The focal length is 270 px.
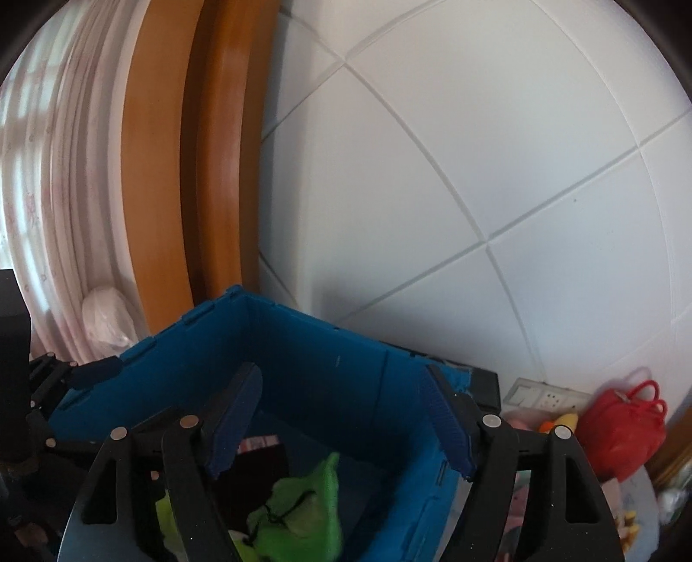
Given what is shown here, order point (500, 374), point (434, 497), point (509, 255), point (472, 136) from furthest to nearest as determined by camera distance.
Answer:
point (500, 374) > point (509, 255) > point (472, 136) > point (434, 497)

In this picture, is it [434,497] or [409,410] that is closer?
[434,497]

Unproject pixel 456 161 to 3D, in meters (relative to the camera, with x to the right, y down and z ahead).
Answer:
(0.178, -0.207, 0.350)

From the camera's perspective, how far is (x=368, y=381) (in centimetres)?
35.6

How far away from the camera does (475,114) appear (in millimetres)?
304

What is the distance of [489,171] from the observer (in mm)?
338

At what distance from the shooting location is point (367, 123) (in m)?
0.37

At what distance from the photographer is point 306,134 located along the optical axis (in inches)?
15.98

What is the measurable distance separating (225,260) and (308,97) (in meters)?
0.34

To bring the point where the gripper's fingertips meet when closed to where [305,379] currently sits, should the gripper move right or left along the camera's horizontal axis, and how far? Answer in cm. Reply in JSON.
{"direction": "left", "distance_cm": 6.0}

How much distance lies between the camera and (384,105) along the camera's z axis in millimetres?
345

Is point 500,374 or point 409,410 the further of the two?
point 500,374

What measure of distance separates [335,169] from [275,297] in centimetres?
30.8

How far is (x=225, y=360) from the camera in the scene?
430mm

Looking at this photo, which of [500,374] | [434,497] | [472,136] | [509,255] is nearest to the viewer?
[434,497]

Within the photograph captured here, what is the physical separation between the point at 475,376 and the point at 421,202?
334mm

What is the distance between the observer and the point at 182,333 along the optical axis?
1.146ft

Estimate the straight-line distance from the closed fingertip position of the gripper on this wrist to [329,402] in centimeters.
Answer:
30.7

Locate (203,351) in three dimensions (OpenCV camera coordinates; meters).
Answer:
(-0.226, 0.094, 0.388)

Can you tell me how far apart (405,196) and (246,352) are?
14.92 inches

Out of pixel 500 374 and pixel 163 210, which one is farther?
pixel 500 374

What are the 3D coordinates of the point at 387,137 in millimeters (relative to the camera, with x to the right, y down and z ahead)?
(73, -250, 370)

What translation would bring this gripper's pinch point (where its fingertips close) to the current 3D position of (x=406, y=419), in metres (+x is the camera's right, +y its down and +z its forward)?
(0.093, 0.148, 0.226)

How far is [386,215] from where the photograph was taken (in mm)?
429

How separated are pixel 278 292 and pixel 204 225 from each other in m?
0.22

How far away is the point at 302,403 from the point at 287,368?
0.244ft

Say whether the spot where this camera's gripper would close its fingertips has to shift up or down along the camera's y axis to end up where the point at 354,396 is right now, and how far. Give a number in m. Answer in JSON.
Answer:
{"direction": "down", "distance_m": 0.116}
